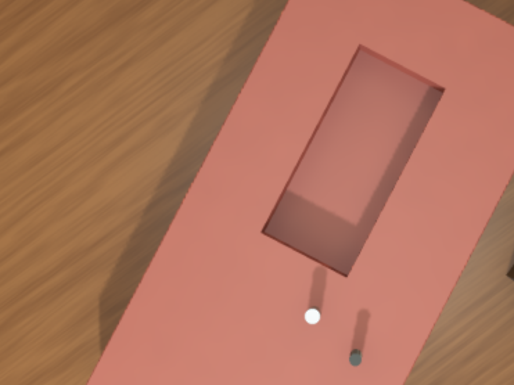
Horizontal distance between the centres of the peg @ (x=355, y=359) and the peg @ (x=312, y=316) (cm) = 2
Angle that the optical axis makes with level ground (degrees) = 84
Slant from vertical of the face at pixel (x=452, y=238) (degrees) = 90
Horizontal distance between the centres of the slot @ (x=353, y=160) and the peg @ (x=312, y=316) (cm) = 6
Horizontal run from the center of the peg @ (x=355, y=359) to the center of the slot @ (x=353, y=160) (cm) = 7
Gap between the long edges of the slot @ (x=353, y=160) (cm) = 4
